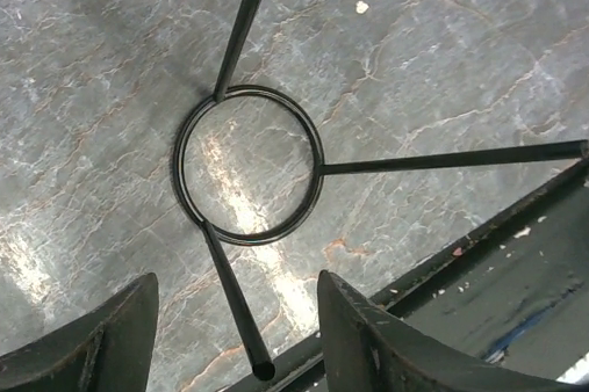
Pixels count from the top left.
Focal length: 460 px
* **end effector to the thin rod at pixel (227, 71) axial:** 9.0 cm
